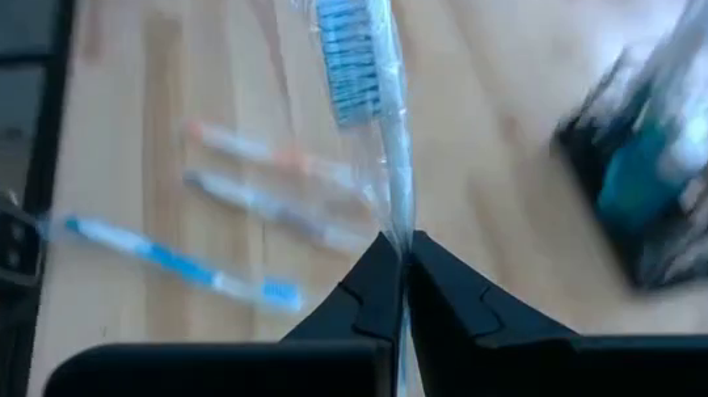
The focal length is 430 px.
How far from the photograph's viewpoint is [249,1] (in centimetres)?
42.7

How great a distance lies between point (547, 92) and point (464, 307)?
1.280ft

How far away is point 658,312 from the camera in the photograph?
31.6 centimetres

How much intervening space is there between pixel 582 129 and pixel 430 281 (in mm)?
333

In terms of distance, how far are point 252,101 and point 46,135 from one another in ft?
0.55

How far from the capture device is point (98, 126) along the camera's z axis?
0.36 metres

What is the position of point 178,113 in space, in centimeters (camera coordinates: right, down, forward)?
(-15.0, -7.3, 36.7)

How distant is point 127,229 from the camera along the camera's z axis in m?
0.32

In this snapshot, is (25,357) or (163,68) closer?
(25,357)

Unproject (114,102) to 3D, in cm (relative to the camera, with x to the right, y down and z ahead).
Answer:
(-20.5, -8.2, 36.8)

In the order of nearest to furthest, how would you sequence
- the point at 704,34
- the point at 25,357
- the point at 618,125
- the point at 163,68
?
1. the point at 704,34
2. the point at 25,357
3. the point at 618,125
4. the point at 163,68

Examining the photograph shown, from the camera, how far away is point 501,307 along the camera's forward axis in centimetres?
6.7

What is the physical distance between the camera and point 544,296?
1.041 feet

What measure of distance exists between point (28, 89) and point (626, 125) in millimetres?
493

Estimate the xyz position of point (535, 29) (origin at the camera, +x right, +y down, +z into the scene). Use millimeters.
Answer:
(192, -178, 433)

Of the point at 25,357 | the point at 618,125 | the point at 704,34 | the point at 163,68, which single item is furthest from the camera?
the point at 163,68

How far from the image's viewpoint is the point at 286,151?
0.36 meters

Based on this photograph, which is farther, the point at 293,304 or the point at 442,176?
the point at 442,176

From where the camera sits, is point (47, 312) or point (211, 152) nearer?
point (47, 312)

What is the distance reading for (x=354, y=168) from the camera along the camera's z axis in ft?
1.16

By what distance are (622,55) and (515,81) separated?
11.7 cm

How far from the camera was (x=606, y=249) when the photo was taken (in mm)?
334

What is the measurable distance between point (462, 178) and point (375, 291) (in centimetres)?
29.7
